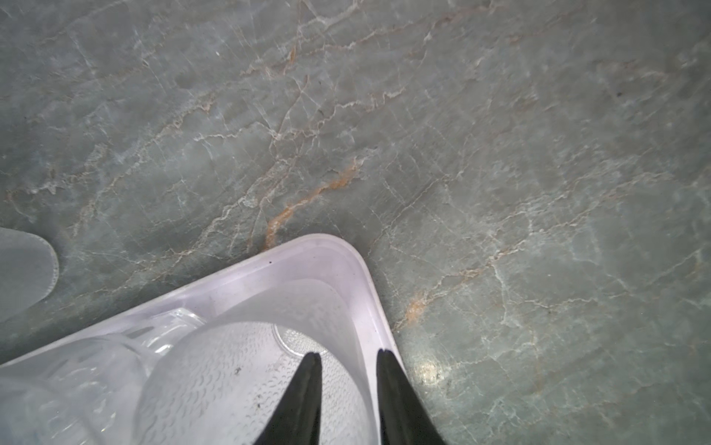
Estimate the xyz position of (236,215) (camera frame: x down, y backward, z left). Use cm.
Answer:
(-0.4, -17.7, 7.9)

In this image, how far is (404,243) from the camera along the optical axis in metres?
0.175

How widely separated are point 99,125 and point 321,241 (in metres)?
0.178

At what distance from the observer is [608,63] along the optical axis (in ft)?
0.558

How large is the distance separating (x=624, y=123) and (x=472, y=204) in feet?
0.378

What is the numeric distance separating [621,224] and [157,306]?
32.1cm

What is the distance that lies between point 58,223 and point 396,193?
244 millimetres

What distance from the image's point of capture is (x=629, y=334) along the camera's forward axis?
0.567ft

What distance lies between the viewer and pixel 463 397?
6.93 inches

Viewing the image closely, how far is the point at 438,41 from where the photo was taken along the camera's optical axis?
172 mm

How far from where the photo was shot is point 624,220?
0.172 metres

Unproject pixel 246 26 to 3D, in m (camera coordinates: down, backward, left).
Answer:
(-0.128, -0.175, 0.071)

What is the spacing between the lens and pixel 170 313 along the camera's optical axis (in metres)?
0.169

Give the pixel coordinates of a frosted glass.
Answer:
[230,385]

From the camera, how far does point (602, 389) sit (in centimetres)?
17.4
